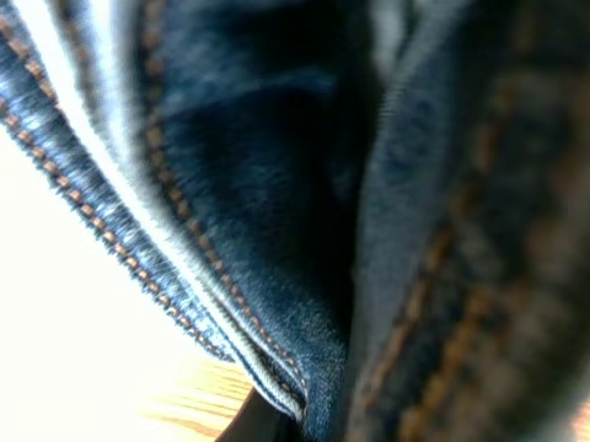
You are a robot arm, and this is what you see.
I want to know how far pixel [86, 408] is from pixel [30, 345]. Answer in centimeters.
6.2 centimeters
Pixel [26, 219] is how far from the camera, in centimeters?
24.6 centimeters
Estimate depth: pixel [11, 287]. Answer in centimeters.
26.1 centimeters
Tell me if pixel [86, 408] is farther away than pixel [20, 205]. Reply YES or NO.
YES
